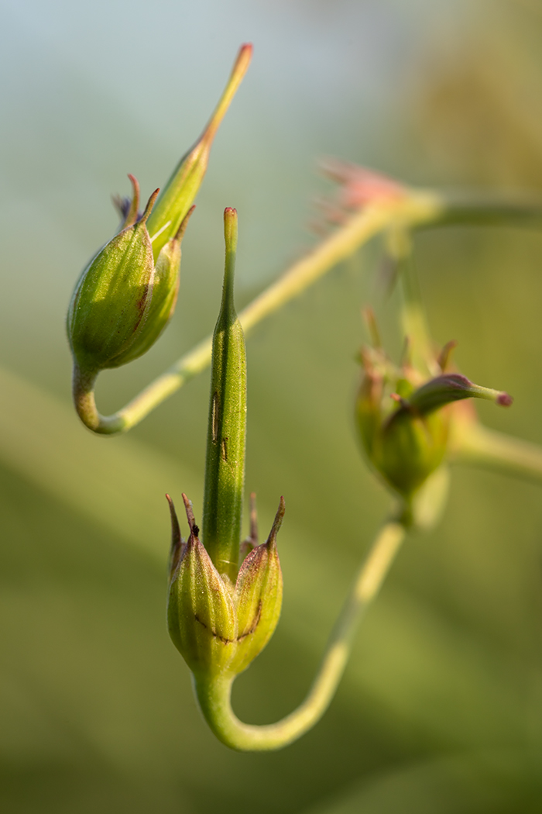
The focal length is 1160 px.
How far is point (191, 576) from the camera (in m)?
0.06
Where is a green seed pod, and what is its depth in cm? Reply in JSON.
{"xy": [125, 294], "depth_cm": 6.4}
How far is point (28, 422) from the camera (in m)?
0.11
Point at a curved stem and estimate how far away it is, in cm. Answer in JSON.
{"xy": [273, 302], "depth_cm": 8.1}
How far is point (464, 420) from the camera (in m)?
0.09
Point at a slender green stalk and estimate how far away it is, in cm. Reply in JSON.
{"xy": [226, 425], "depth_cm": 5.9}
